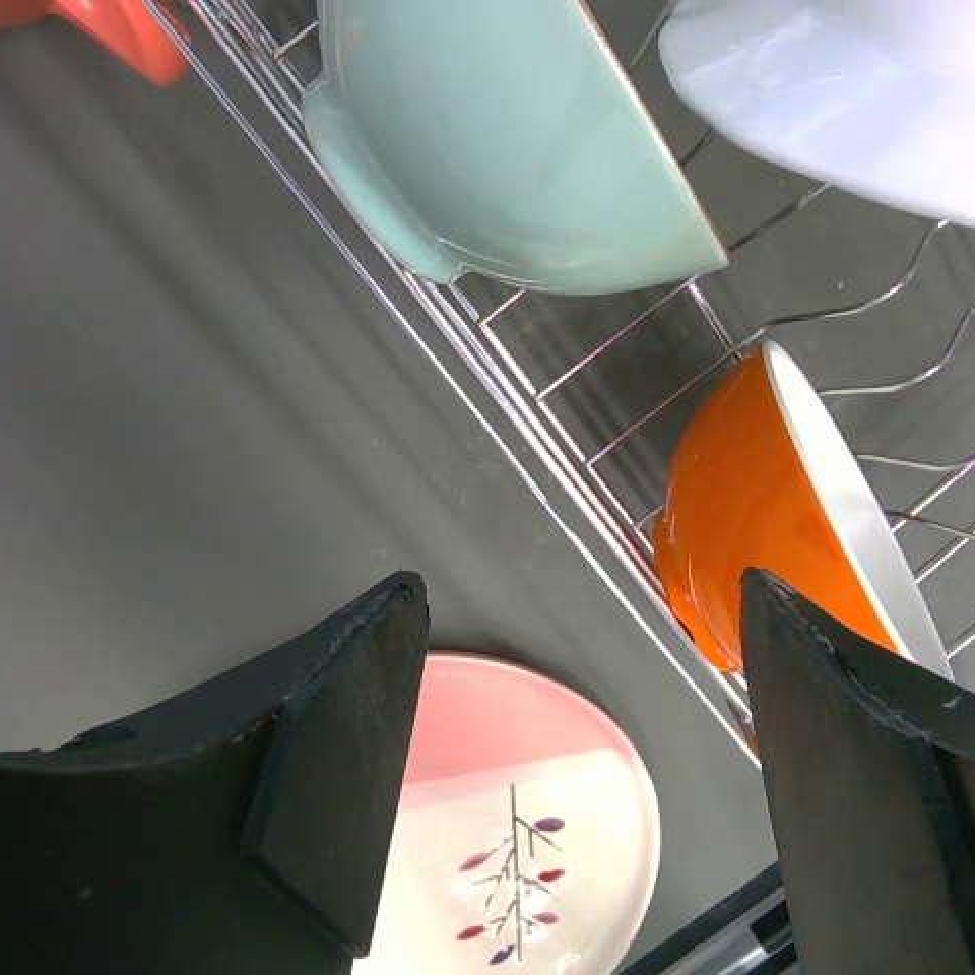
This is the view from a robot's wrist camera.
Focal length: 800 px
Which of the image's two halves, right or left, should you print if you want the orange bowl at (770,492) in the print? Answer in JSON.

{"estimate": "right"}

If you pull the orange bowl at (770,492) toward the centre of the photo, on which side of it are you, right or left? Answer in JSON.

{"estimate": "left"}

